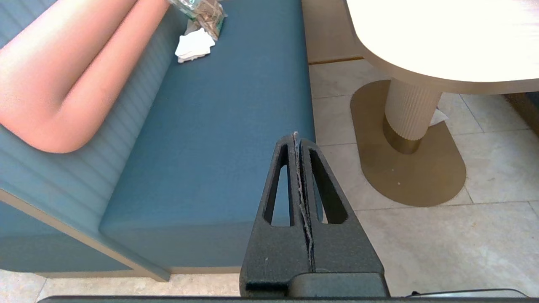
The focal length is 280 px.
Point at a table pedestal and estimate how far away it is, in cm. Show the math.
Pixel: (412, 163)
Endpoints: (360, 158), (447, 129)
Size in pixels = √((447 - 360)² + (158 - 129)²) = 92 px
Physical size ≈ 44.9 cm
Distance = focal length · physical size / size in pixels = 280 · 44.9 / 92 = 136.7 cm
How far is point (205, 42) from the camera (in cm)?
111.4
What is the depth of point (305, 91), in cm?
83.4
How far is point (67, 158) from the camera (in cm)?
59.2
